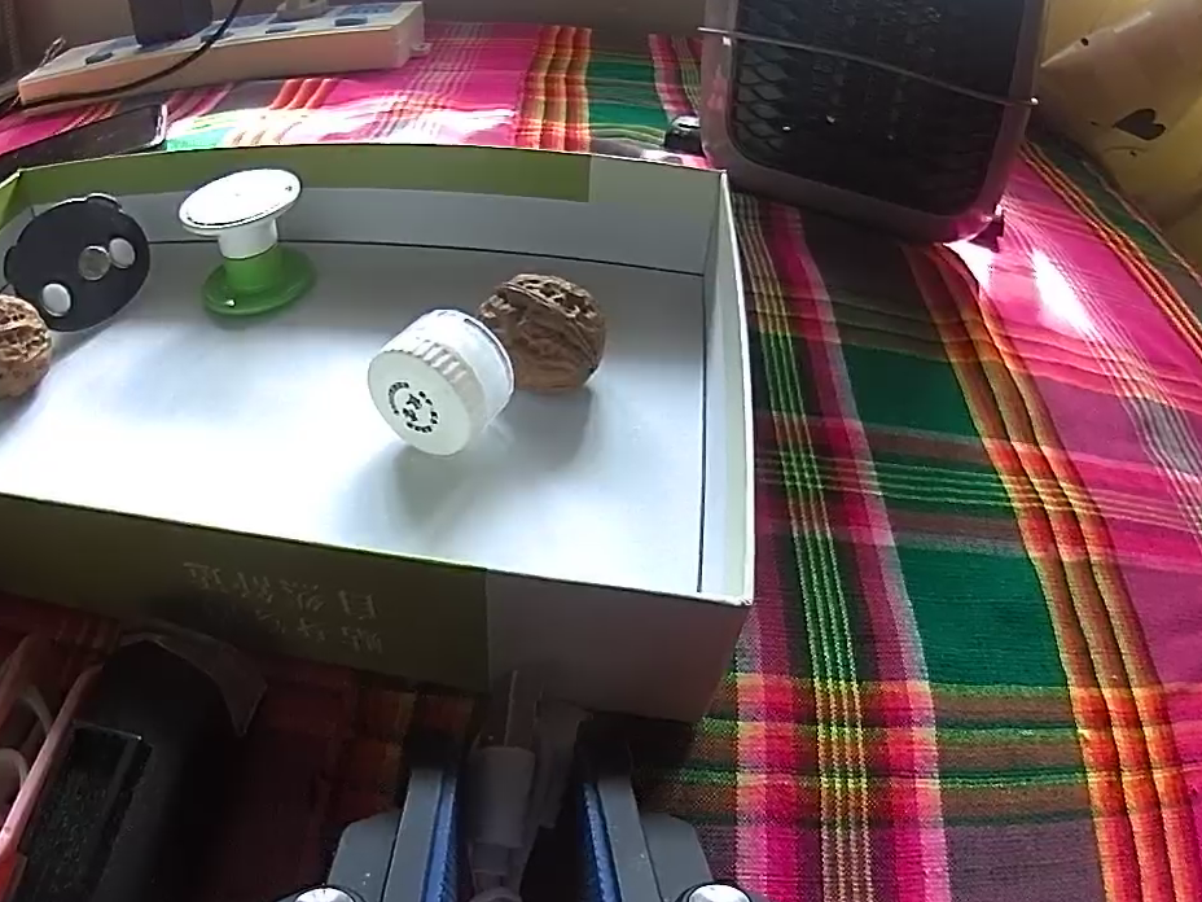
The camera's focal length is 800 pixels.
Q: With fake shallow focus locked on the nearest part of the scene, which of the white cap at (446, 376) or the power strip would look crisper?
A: the white cap
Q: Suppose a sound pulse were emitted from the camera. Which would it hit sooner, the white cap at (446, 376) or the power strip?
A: the white cap
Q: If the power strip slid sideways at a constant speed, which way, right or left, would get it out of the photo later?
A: right
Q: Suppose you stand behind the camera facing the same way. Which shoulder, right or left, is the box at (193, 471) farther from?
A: right
